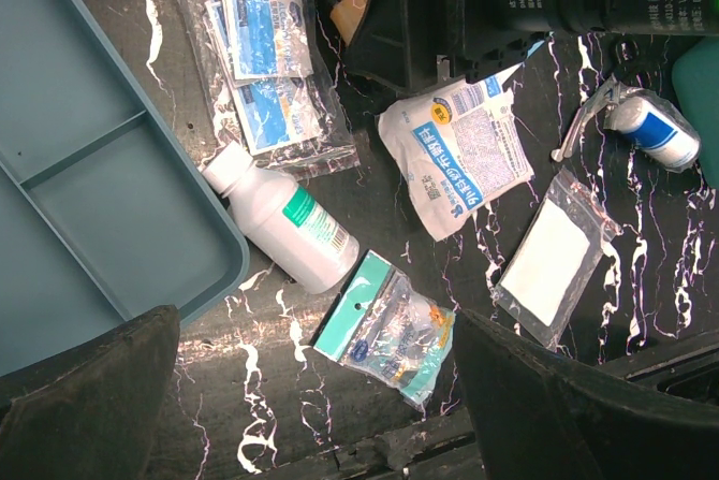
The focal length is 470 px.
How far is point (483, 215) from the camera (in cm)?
36.8
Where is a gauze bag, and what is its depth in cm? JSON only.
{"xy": [551, 258], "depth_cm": 39.3}
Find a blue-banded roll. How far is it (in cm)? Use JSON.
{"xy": [657, 124], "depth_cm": 39.4}
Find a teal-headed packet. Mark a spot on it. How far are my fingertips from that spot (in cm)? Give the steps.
Where the fingertips would meet: at (313, 317), depth ≈ 14.9 cm
Teal-headed packet: at (384, 328), depth ≈ 32.8 cm
Ahead = object depth - fingertip depth = 32.8 - 14.9 = 17.9 cm
Right of the fingertips ≈ 4.7 cm
Down from the fingertips ≈ 2.9 cm
Distance = sqrt(ahead^2 + right^2 + down^2) = sqrt(17.9^2 + 4.7^2 + 2.9^2) = 18.7 cm
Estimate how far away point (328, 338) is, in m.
0.317
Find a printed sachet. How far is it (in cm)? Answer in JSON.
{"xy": [459, 144], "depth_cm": 33.4}
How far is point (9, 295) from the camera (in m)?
0.249
